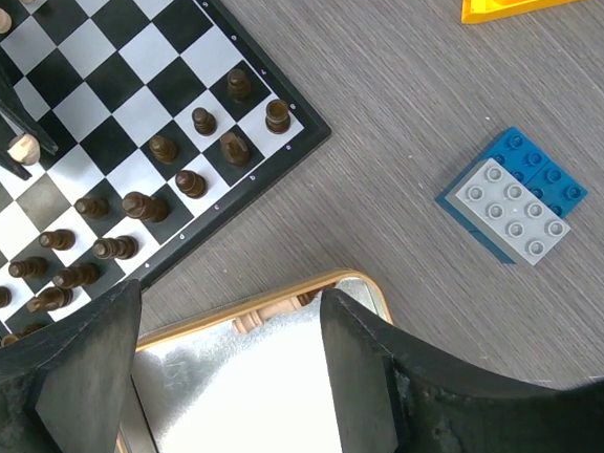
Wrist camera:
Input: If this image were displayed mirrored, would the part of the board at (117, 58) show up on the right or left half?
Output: right
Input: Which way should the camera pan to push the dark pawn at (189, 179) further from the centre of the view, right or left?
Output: right
